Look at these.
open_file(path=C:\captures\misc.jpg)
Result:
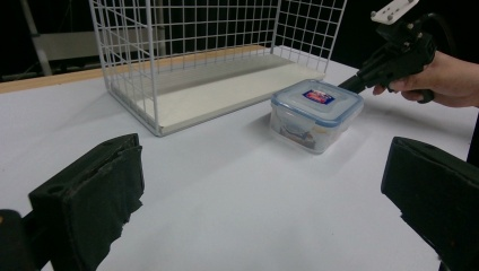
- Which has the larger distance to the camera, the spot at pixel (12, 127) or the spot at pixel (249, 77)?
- The spot at pixel (249, 77)
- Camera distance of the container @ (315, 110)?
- 292 millimetres
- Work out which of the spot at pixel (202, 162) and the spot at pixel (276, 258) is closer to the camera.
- The spot at pixel (276, 258)
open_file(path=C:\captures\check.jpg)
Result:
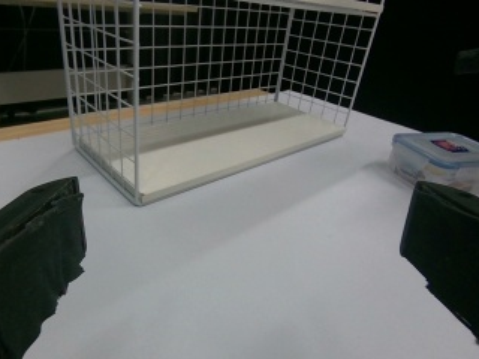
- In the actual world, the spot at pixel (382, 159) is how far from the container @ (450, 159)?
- 114 millimetres
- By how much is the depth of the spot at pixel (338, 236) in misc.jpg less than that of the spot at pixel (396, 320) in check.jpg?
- 34 millimetres
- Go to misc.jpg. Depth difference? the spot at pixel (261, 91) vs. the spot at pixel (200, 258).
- 235 millimetres
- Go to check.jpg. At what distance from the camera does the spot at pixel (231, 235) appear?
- 299 millimetres
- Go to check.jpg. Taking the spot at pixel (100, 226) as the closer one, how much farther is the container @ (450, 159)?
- 118 millimetres
